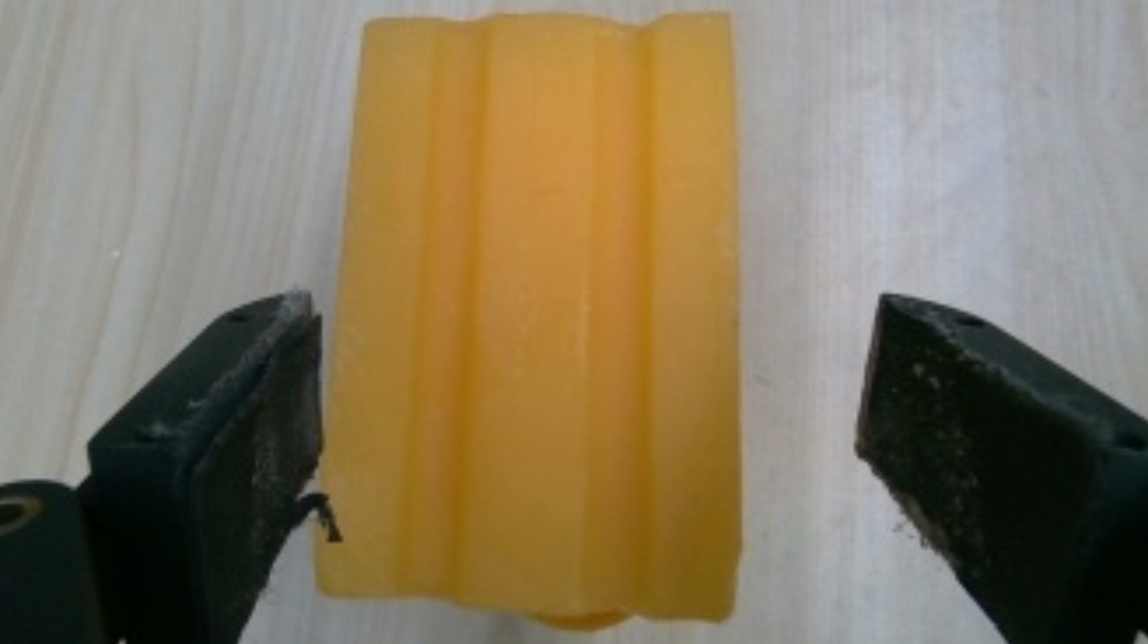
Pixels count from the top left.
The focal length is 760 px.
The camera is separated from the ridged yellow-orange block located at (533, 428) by 13 centimetres.
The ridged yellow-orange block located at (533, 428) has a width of 7 centimetres.
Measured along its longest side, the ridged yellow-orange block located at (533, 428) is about 10 centimetres.
